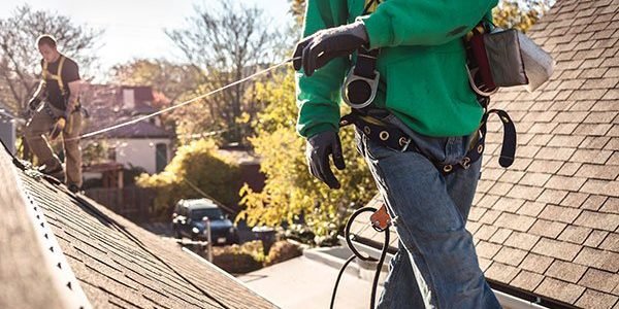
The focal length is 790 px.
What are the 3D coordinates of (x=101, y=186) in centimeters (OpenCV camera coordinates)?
(-800, 125, 3036)

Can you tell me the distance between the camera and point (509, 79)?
7.01ft

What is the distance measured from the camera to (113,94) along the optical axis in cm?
3094

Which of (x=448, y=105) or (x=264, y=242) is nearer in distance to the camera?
(x=448, y=105)

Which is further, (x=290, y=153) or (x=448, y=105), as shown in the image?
(x=290, y=153)

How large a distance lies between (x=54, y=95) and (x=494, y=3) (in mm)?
4941

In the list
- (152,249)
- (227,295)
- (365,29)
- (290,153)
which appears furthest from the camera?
(290,153)

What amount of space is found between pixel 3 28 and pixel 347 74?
22531mm

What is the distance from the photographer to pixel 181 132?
3781 cm

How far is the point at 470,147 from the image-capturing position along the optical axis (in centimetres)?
214

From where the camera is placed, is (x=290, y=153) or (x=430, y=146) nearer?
(x=430, y=146)

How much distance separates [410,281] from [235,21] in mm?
31925

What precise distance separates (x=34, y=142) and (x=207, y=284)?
12.3 ft

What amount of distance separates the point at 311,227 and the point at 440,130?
1391cm

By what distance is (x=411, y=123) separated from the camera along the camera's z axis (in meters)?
2.00

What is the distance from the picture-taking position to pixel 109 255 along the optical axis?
212cm

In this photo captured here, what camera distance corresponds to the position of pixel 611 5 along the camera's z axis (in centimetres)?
609

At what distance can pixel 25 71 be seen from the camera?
76.7 feet

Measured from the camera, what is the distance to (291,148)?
567 inches

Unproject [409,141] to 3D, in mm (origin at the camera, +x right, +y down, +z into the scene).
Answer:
(251, -33, 1991)

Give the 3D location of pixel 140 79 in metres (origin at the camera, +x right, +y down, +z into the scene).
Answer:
(-10.31, -4.57, 48.25)

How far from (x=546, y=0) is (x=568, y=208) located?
12.7m

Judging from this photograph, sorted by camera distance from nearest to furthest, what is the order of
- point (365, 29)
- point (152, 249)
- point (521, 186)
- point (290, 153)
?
point (365, 29) → point (152, 249) → point (521, 186) → point (290, 153)
